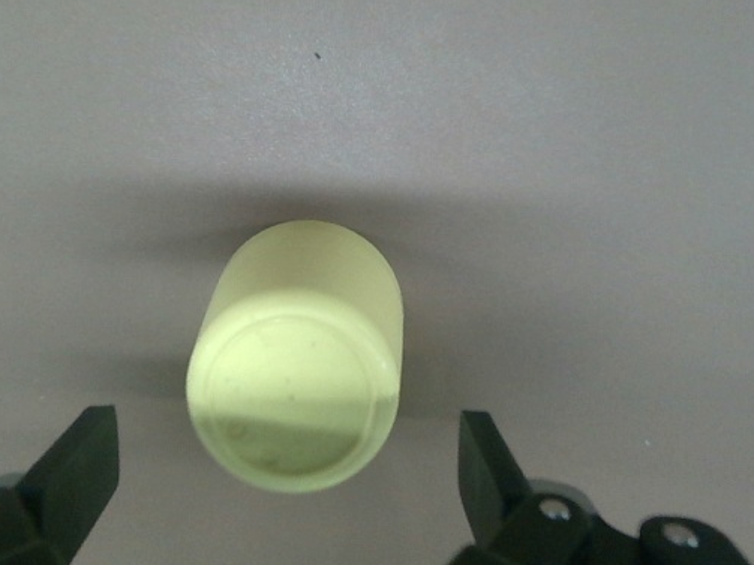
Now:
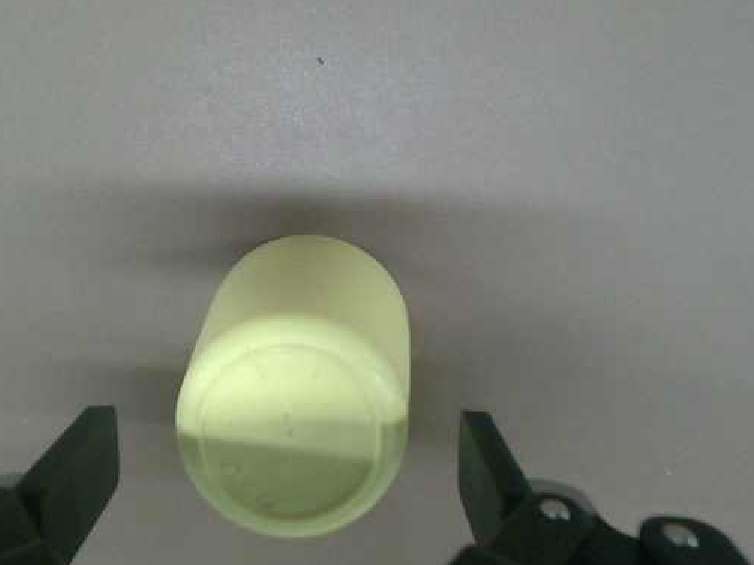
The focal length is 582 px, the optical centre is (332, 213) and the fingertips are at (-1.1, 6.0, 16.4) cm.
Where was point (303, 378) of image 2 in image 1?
[303, 345]
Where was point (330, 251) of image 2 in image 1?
[328, 233]
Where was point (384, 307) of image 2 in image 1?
[378, 286]
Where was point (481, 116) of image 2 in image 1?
[470, 107]
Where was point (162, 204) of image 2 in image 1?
[169, 192]
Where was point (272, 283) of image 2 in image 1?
[274, 262]
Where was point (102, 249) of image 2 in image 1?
[112, 235]
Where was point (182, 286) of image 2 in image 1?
[188, 270]
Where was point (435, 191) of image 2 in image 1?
[426, 178]
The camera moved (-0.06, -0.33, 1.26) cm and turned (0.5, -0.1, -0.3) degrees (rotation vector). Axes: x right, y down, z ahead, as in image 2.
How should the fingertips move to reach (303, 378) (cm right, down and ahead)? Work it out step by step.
In image 1: (303, 345)
Lens distortion: small
With the camera's turn undone = (303, 345) rotated by (-0.5, 0.1, 0.3) degrees = (303, 350)
Shift in y = 350 - 378 = -28 px
Pixels from centre = 350 - 213 = 137 px
Depth = (focal length · move down - pixels from centre · move ahead) / shift = (582 · (-0.33) - 137 · 1.26) / (-28) = (-192.06 - 172.62) / (-28) = -364.68 / (-28) = 13.0 cm
Right of the camera = (x - centre x) · depth / focal length = (303 - 332) · 13.0 / 582 = -0.6 cm
Down from the camera = (y - centre y) · depth / focal length = (378 - 213) · 13.0 / 582 = 3.7 cm
Offset = (right, down, depth) - fingertips = (-0.6, 3.7, 13.0) - (-1.1, 6.0, 16.4) = (0.5, -2.3, -3.4) cm
If I closed now, would that point be between the fingertips? no
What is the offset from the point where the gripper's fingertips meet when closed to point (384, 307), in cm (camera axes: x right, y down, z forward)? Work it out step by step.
In image 1: (378, 286)
Lens distortion: small
With the camera's turn undone = (378, 286) rotated by (-0.5, 0.1, 0.3) degrees = (379, 291)
Shift in y = 291 - 307 = -16 px
Pixels from centre = 291 - 213 = 78 px
Depth = (focal length · move down - pixels from centre · move ahead) / shift = (582 · (-0.33) - 78 · 1.26) / (-16) = (-192.06 - 98.28) / (-16) = -290.34 / (-16) = 18.1 cm
Right of the camera = (x - centre x) · depth / focal length = (384 - 332) · 18.1 / 582 = 1.6 cm
Down from the camera = (y - centre y) · depth / focal length = (307 - 213) · 18.1 / 582 = 2.9 cm
Offset = (right, down, depth) - fingertips = (1.6, 2.9, 18.1) - (-1.1, 6.0, 16.4) = (2.7, -3.1, 1.7) cm
If I closed now, would that point be between the fingertips? no
